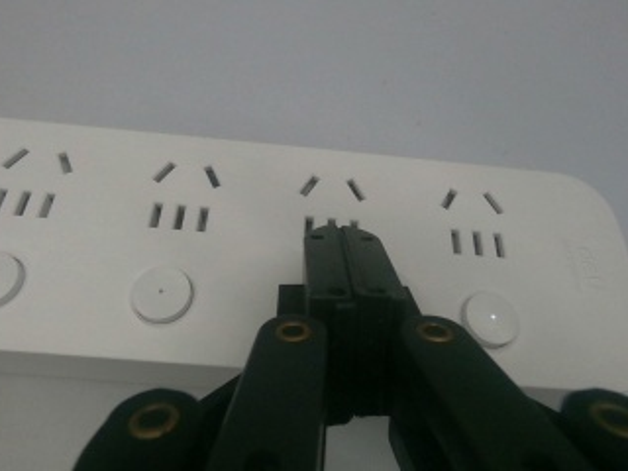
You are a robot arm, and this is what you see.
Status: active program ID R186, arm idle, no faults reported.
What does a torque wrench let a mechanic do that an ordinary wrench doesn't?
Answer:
It lets them tighten a bolt to a specific, set torque.
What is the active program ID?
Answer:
The active program ID is R186.
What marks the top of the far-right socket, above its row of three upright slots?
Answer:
Two slanted slots
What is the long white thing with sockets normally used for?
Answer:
Powering several electrical devices from one outlet
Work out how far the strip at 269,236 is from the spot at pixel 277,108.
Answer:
82 mm
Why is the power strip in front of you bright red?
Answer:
It isn't red; it's white.
